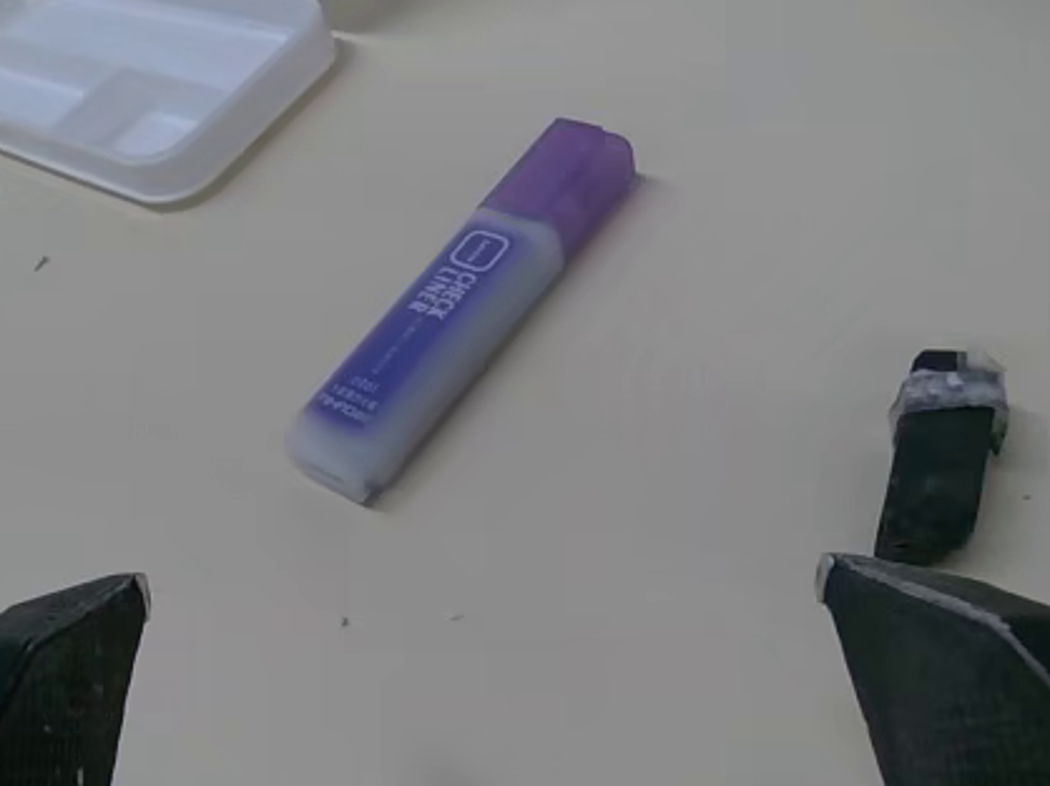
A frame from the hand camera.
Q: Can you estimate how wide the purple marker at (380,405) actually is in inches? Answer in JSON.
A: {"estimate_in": 1.0}
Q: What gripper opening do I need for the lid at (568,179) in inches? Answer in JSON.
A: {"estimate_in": 1.0}
